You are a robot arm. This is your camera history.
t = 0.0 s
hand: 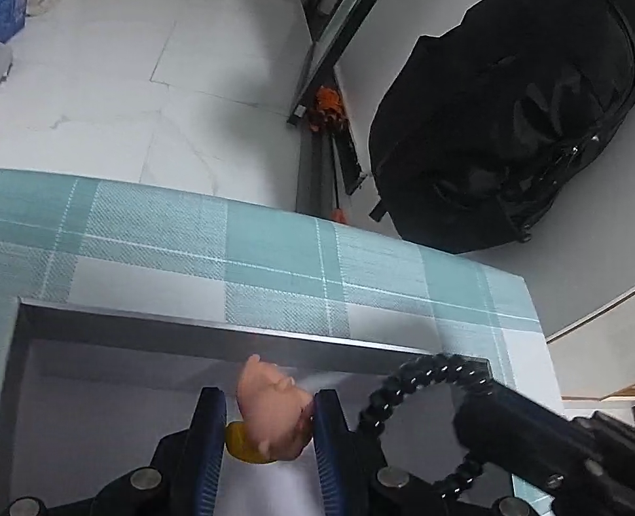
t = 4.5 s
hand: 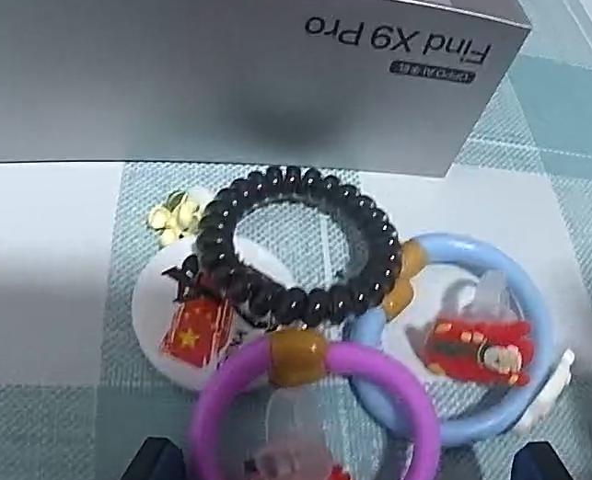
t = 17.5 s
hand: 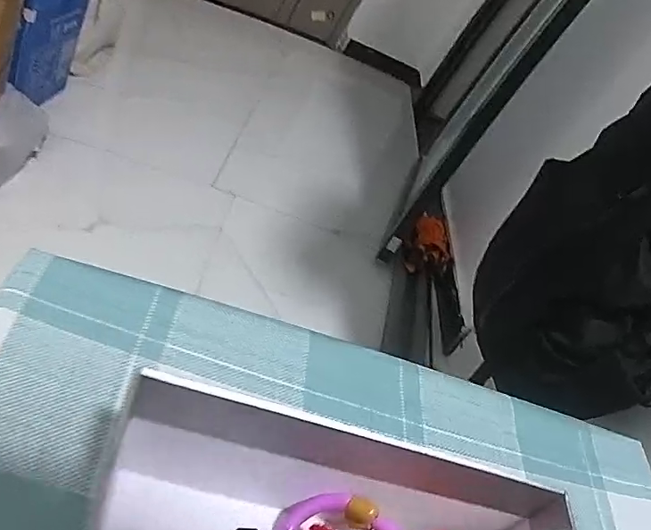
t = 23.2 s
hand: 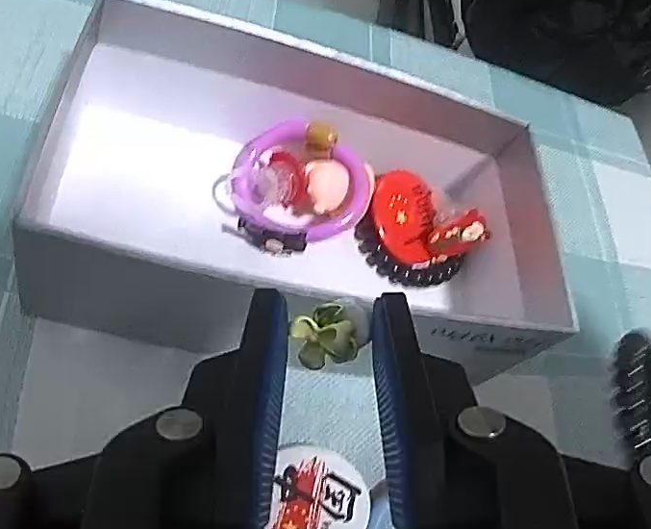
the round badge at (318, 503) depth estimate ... 18.9 centimetres
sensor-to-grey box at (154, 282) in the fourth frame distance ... 15.5 centimetres
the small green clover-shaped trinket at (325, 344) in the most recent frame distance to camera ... 12.9 centimetres
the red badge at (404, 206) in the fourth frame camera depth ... 24.9 centimetres
